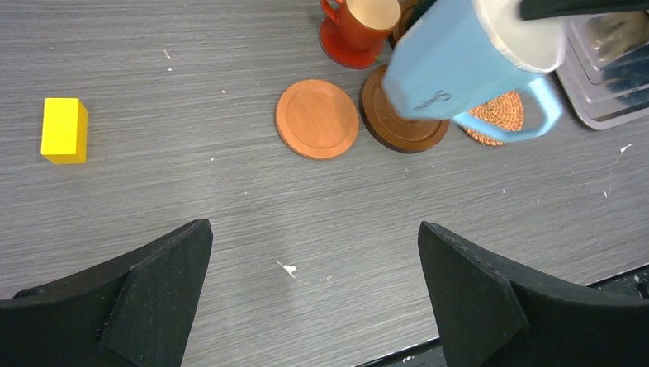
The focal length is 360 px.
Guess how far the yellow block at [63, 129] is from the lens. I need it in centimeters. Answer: 28.8 centimeters.
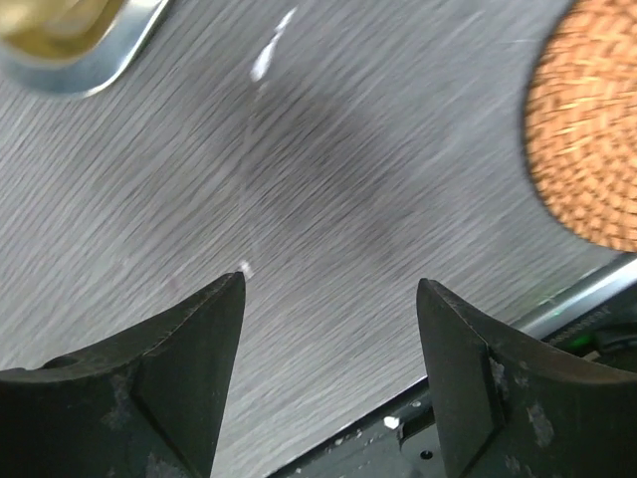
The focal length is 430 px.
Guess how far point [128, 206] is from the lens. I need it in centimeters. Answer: 18.2 centimeters.
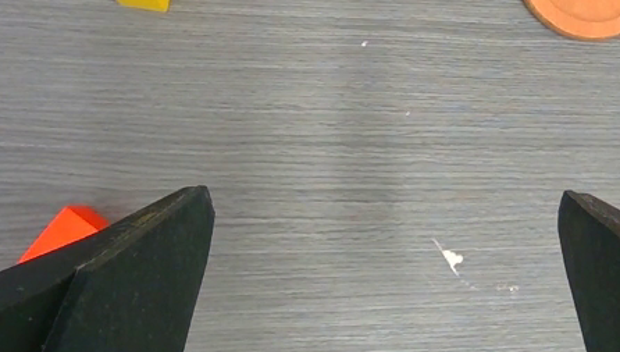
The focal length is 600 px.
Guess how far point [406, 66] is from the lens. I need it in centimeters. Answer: 33.0 centimeters.
